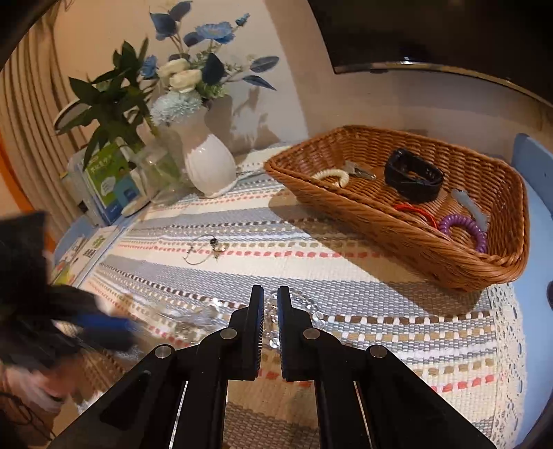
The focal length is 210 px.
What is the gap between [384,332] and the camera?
128mm

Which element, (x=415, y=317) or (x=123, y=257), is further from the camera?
(x=123, y=257)

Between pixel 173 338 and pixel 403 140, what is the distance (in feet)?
1.22

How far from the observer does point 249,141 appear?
1.477 ft

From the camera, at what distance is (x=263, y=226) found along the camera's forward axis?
0.28 m

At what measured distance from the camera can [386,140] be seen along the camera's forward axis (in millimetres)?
256

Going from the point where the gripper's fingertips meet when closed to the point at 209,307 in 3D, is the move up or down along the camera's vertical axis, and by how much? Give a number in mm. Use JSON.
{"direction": "down", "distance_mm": 36}

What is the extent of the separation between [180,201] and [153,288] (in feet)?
0.85

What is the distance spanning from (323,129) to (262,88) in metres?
0.15

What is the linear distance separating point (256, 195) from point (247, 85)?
240 mm

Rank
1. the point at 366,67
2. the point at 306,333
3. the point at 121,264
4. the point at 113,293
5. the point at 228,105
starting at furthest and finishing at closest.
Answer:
the point at 228,105 > the point at 121,264 > the point at 113,293 > the point at 366,67 > the point at 306,333

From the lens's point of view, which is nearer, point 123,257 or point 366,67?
point 366,67

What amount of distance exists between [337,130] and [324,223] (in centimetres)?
16.3

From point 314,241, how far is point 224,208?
188 millimetres

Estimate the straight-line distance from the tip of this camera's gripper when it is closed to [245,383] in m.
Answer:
0.08

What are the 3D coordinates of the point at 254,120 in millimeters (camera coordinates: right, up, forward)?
(-39, 250, 409)

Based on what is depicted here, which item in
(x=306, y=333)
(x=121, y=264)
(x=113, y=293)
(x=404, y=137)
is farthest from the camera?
(x=121, y=264)

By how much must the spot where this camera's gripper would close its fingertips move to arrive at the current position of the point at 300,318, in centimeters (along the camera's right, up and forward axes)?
(1.2, -0.1, -3.8)

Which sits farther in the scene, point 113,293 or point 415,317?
point 113,293

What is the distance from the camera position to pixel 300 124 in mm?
385

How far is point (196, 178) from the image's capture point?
36.5 cm

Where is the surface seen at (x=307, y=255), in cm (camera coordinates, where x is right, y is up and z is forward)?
(3.5, -1.9, 21.3)

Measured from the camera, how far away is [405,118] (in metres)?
0.29

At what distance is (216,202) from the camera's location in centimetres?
38.3

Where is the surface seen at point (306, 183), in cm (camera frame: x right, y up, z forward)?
(3.1, 4.8, 18.7)

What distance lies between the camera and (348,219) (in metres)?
0.19

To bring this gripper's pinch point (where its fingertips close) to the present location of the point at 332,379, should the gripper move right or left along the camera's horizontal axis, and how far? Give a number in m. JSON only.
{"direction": "right", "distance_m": 0.018}
